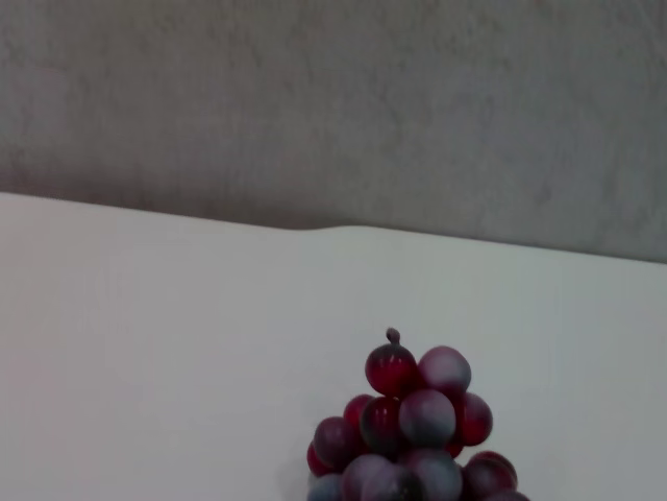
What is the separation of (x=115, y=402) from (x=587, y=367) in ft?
0.827

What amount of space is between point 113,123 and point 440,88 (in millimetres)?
253

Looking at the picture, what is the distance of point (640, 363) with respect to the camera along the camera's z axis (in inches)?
14.27

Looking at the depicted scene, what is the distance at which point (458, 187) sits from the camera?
1.520ft

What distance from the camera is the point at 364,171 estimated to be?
472mm

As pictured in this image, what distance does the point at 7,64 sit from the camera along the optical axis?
49.1 cm

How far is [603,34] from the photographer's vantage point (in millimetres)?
394

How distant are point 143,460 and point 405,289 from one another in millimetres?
204

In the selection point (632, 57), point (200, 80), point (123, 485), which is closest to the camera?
point (123, 485)

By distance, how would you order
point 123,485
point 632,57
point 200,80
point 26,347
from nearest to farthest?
point 123,485 → point 26,347 → point 632,57 → point 200,80

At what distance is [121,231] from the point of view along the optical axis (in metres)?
0.476

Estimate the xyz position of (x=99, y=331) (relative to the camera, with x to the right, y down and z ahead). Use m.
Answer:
(-0.137, 0.045, 0.361)

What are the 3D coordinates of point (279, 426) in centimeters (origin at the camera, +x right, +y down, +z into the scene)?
(-2.9, 8.3, 30.0)

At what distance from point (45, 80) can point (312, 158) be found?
0.705 ft

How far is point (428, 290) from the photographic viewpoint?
1.378ft

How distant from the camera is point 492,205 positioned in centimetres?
46.5

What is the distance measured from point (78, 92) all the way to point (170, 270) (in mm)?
171

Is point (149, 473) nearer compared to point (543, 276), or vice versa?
point (149, 473)

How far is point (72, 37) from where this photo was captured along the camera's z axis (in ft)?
1.542

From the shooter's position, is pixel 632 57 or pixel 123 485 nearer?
pixel 123 485

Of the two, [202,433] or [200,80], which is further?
[200,80]

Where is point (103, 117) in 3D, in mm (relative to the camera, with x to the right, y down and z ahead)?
(-184, -104, 493)

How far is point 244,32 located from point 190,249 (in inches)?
6.19
